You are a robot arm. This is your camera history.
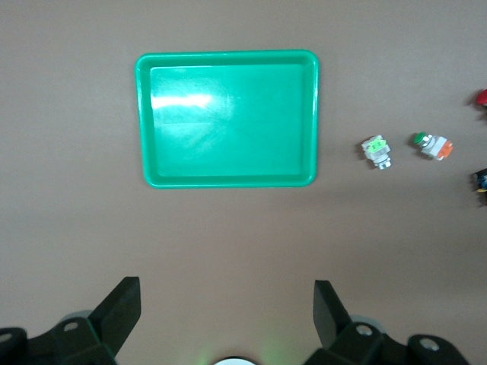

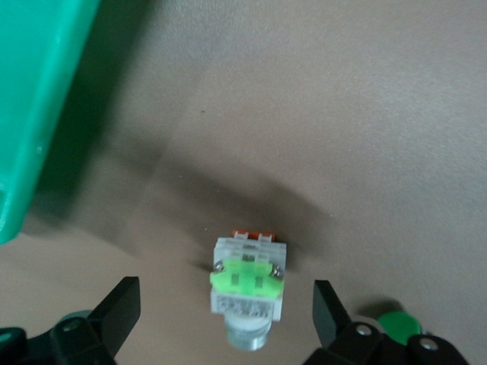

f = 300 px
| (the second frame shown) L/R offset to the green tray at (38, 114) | Left: 7.8 centimetres |
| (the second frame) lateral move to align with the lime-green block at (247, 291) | Right: 1.1 centimetres |
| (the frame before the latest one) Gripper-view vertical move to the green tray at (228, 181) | Up |
